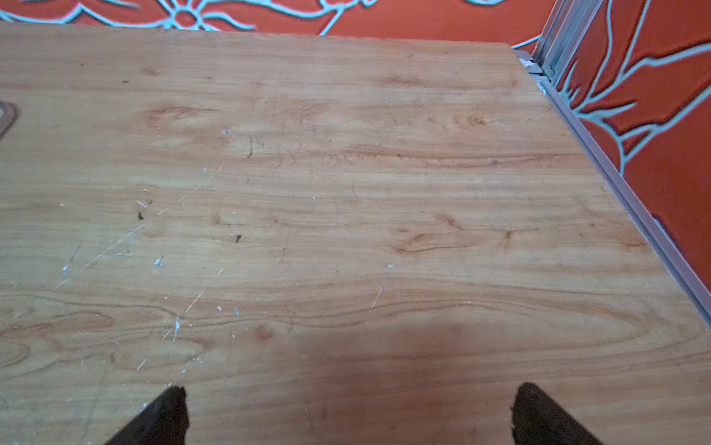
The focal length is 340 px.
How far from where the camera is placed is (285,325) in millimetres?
189

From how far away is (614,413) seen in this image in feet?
0.577

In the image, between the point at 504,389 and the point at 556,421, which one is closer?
the point at 556,421

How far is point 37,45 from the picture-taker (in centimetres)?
33.7

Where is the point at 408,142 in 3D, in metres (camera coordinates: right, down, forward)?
(0.046, -0.065, 0.289)

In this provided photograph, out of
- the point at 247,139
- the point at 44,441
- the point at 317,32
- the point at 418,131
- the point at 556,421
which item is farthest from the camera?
the point at 317,32

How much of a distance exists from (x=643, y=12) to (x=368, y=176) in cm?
32.6

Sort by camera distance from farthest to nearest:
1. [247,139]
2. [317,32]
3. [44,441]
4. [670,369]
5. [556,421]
[317,32], [247,139], [670,369], [44,441], [556,421]

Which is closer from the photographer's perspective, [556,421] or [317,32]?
[556,421]

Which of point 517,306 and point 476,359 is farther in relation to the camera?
point 517,306

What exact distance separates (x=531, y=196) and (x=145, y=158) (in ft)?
0.979

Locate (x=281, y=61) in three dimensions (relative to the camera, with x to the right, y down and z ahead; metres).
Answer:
(-0.079, -0.161, 0.352)

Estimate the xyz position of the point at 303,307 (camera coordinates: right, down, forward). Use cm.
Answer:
(-3.0, 4.5, 19.5)

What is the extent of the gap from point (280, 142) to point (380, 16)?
235 millimetres

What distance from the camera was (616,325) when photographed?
8.04 inches

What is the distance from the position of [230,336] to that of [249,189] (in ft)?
0.332

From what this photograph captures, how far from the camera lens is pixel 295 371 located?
0.175 m

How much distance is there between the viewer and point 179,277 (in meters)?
0.200

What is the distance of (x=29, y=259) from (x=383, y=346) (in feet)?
0.701

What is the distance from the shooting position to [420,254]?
0.730ft

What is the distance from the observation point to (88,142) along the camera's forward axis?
0.260 m

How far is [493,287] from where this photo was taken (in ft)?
0.698

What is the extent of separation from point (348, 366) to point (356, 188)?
0.119 metres
